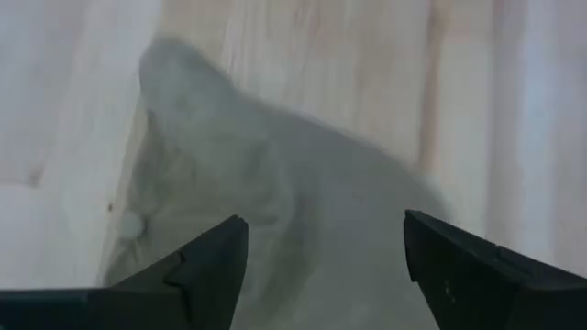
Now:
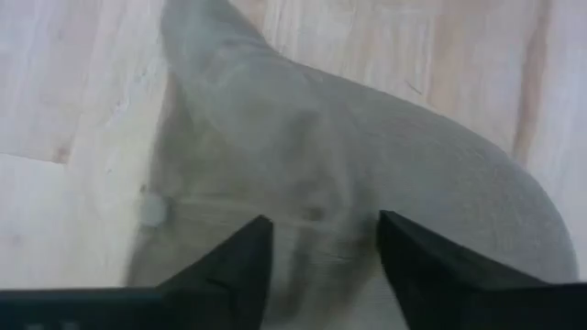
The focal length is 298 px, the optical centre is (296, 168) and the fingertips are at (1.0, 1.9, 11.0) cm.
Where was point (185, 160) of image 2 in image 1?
[159, 183]
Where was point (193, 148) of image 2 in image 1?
[166, 173]
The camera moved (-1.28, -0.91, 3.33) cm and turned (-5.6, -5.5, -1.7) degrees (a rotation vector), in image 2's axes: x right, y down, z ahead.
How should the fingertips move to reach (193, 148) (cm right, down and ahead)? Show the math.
Same point in image 1: (166, 173)
Lens distortion: small
With the camera's turn undone = (166, 173) rotated by (5.6, 5.5, 1.7) degrees = (199, 141)
Disparity in y = 141 - 148 = -7 px, too small to triangulate
Depth ≈ 13.9 cm
Right of the camera = (x - centre x) × depth / focal length = (193 - 296) × 13.9 / 298 = -4.8 cm
Down from the camera = (y - centre y) × depth / focal length = (148 - 168) × 13.9 / 298 = -0.9 cm
Offset = (right, down, depth) - fingertips = (-4.8, -0.9, 13.9) - (1.0, 1.9, 11.0) = (-5.8, -2.8, 2.9) cm
If I closed now, would that point be between the fingertips? no
